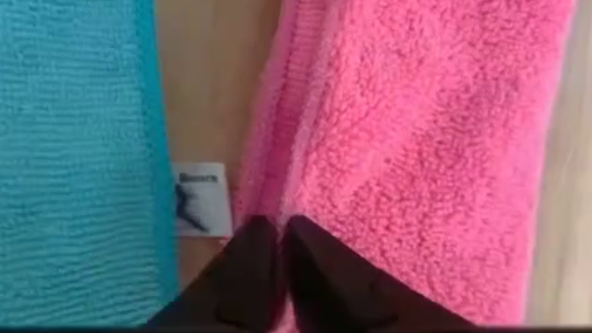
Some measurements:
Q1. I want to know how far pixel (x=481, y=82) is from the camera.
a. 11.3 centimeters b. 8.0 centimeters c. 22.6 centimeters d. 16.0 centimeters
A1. d.

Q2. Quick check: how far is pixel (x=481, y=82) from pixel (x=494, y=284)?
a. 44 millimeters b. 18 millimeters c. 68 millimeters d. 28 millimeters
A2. c.

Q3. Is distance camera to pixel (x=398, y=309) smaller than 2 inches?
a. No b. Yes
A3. a.

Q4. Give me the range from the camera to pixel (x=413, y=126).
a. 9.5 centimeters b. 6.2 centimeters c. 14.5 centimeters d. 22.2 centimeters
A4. c.

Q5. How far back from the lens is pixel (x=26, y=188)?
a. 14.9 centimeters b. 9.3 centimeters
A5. b.

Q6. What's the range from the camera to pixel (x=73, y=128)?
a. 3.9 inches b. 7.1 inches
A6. a.

